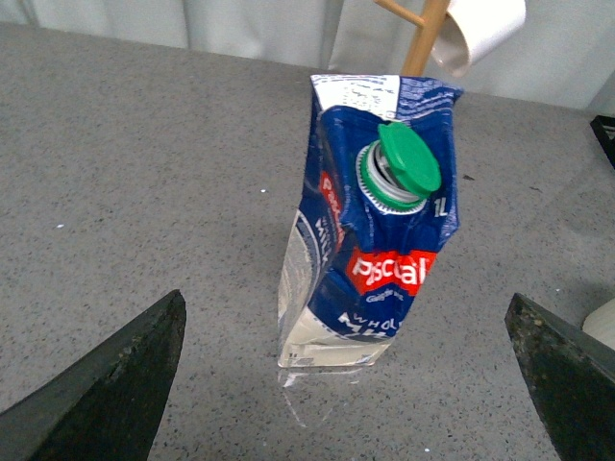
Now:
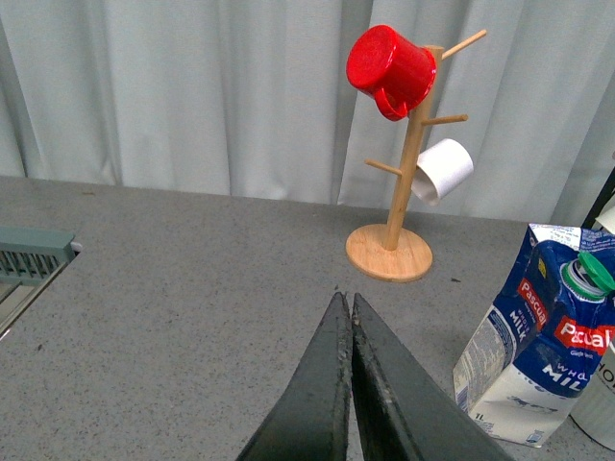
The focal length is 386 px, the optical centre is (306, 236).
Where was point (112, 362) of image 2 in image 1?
[21, 274]
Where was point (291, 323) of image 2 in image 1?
[260, 226]
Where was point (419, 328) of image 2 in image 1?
hidden
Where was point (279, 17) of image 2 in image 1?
out of view
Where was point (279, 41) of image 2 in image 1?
out of view
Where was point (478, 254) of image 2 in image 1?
[498, 144]
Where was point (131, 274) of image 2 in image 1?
[49, 152]
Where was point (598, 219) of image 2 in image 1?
out of view
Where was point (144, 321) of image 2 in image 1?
[66, 218]
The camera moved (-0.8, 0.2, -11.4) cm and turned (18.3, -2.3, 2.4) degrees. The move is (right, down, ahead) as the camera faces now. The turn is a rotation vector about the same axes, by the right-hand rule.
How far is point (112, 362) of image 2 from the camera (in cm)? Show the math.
In image 1: (21, 274)
Lens distortion: small
With the camera's turn undone = (21, 274) rotated by (-18.3, 2.3, -2.4) degrees = (24, 417)
Disparity in x = 24 - 112 = -88 px
Pixels from centre = 24 - 306 = -282 px
Depth = (focal length · move right - pixels from centre · move ahead) / disparity = (386 · (-0.8) - (-282) · (-11.4)) / (-88) = (-308.8 - 3214.8) / (-88) = -3523.6 / (-88) = 40.0 cm
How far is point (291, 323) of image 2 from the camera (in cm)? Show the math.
In image 1: (260, 226)
Lens distortion: small
With the camera's turn undone = (260, 226) rotated by (-18.3, 2.3, -2.4) degrees = (276, 354)
Disparity in y = 354 - 323 = 31 px
Pixels from centre = 354 - 236 = 118 px
Depth = (focal length · move down - pixels from centre · move ahead) / disparity = (386 · 0.2 - 118 · (-11.4)) / 31 = (77.2 - (-1345.2)) / 31 = 1422.4 / 31 = 45.9 cm
